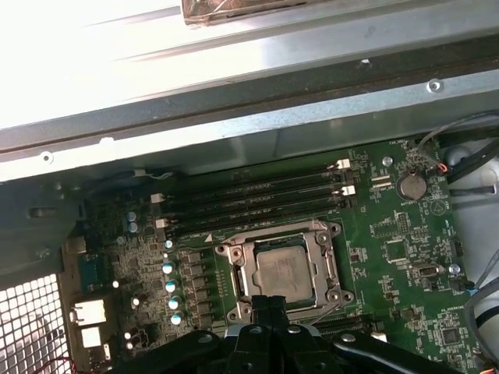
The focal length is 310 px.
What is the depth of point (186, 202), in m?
0.256
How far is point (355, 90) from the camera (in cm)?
10.6
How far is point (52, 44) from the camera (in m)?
0.293
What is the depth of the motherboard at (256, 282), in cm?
24.7
